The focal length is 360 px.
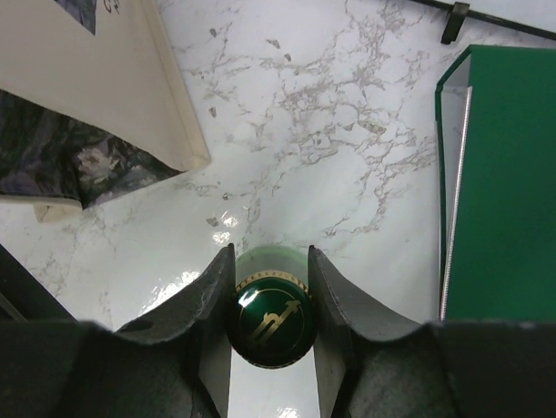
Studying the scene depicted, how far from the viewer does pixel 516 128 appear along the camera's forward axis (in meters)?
0.257

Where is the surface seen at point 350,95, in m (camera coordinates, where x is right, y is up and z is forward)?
(0.068, 0.106, 0.331)

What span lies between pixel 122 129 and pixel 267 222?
0.451 feet

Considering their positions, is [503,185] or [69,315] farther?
[69,315]

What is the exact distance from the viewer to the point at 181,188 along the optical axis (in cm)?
32.1

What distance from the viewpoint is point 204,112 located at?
1.096 feet

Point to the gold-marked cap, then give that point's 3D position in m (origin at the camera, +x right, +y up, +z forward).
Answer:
(271,322), at (-0.002, -0.032, 0.101)

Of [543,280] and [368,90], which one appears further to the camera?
[368,90]

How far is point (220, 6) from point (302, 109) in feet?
0.458

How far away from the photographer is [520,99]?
256mm

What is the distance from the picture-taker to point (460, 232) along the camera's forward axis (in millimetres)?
266

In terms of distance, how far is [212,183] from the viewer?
1.052 feet

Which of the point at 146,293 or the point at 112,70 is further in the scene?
the point at 146,293

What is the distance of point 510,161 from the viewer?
25.9cm

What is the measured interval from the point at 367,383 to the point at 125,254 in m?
0.317

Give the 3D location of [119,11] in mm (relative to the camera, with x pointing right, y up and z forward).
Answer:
(-135, 169, 301)

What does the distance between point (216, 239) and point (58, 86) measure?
165mm

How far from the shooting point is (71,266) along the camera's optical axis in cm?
31.2
